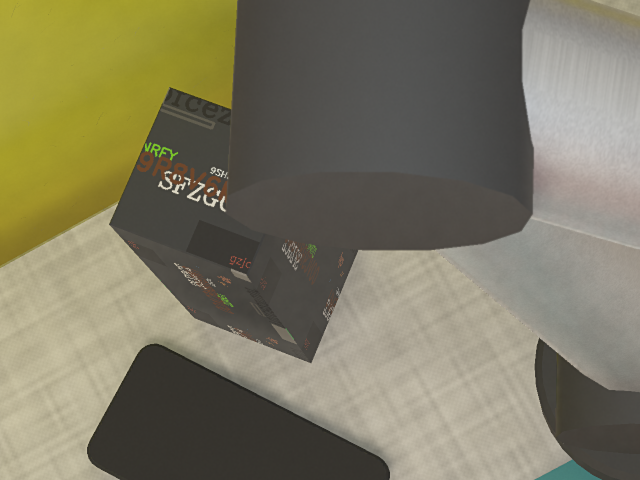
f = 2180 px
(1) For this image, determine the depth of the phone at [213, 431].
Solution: 118.4 cm
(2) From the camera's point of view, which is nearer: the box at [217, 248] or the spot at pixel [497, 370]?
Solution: the box at [217, 248]
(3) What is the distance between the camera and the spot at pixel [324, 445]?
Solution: 117.3 cm
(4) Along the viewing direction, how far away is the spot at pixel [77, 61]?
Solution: 112.7 cm
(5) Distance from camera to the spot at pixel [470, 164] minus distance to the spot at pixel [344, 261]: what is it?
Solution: -55.9 cm
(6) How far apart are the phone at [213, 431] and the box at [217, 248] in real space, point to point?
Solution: 20.8 cm
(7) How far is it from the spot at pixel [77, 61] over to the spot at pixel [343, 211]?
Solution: 49.5 cm
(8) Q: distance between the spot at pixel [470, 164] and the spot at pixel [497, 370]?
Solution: 56.7 cm
